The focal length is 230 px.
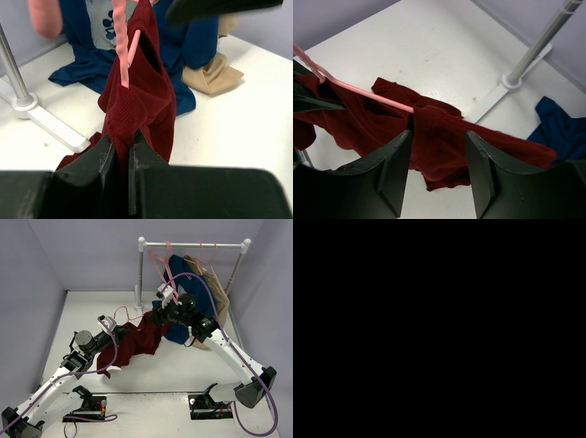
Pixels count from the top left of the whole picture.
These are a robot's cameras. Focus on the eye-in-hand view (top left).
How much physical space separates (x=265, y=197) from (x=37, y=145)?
48.9 cm

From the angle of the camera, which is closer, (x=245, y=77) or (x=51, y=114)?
(x=51, y=114)

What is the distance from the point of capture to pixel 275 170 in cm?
45.4

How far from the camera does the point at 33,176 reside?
0.036 m

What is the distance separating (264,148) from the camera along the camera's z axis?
1.583ft

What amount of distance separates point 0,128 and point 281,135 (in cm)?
59.7

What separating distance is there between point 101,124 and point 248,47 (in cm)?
50.0

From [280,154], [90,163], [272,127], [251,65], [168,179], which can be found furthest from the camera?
[251,65]

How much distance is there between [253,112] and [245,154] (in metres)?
0.120

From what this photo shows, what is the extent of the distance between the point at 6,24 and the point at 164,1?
15.27 inches

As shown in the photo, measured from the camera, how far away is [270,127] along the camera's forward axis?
1.700 ft

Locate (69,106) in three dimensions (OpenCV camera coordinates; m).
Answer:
(-0.178, -0.007, 0.527)

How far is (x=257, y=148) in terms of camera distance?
1.580 feet

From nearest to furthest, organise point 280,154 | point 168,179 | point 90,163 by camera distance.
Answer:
point 168,179, point 90,163, point 280,154

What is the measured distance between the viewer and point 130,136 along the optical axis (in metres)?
0.123

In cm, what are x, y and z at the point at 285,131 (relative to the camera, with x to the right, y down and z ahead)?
(29.7, 4.8, 51.2)

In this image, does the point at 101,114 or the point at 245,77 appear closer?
the point at 101,114

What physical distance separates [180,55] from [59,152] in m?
0.365

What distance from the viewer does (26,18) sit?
579 mm

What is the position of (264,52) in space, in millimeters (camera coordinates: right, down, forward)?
(345, -169, 694)

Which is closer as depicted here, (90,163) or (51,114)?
(90,163)

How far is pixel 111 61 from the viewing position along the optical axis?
0.598 meters

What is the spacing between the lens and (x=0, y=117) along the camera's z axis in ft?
1.637
